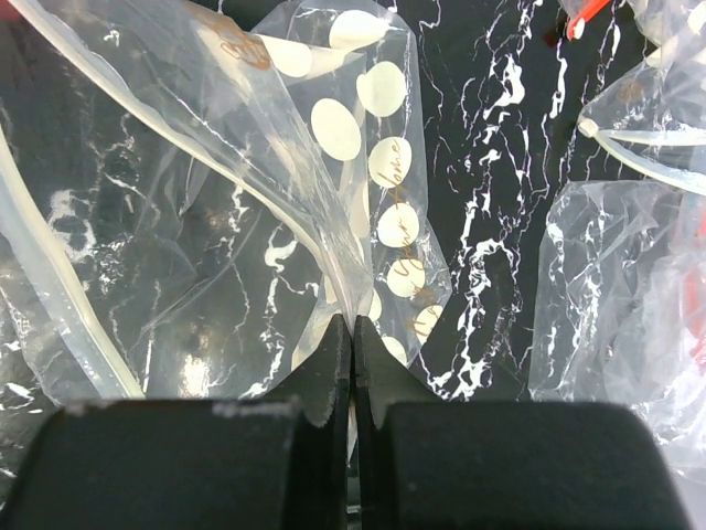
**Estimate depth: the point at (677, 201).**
~42.7 centimetres

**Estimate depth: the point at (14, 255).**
~24.8 centimetres

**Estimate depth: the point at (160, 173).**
~27.2 centimetres

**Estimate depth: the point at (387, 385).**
~8.7 centimetres

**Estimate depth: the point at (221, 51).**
~27.2 centimetres

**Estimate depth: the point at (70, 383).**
~26.8 centimetres

